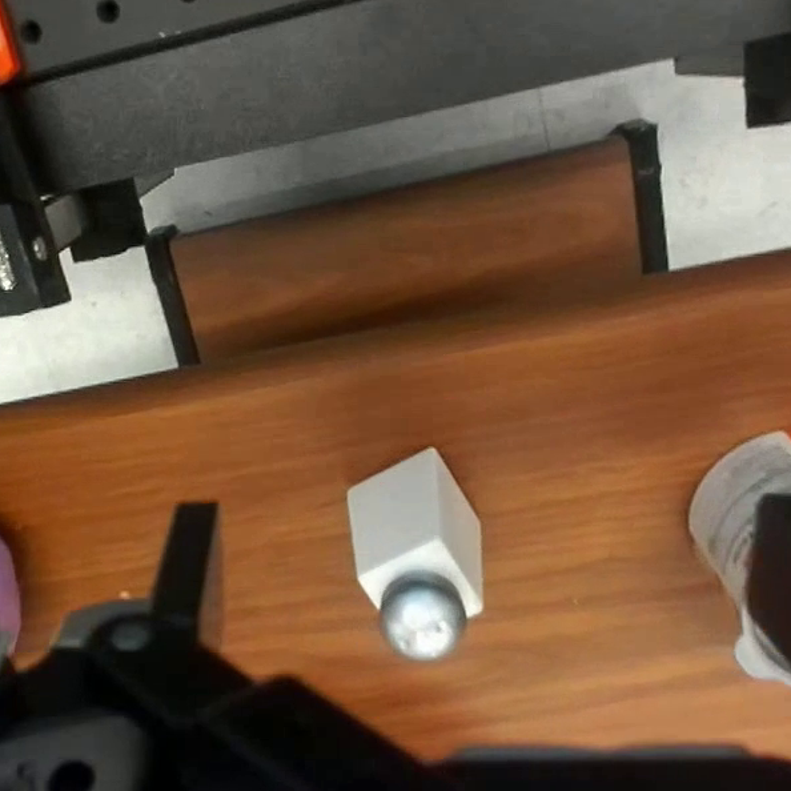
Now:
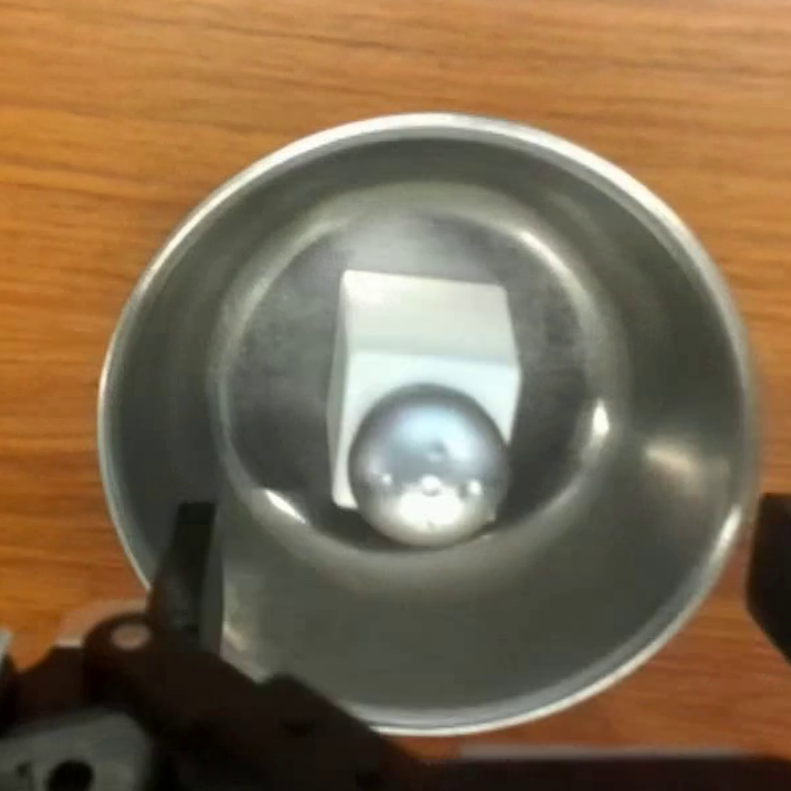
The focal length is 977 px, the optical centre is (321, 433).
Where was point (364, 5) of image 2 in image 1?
hidden
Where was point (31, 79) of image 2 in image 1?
out of view
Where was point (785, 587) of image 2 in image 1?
on the gripper
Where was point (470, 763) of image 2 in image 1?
on the gripper
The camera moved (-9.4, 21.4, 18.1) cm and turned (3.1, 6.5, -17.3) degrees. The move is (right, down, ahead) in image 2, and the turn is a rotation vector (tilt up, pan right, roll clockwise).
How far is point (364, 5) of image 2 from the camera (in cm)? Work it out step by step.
Same point in image 1: hidden, so can't triangulate
Depth ≈ 19.8 cm
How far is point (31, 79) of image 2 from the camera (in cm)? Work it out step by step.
Same point in image 1: out of view, so can't triangulate
Depth ≈ 20.8 cm
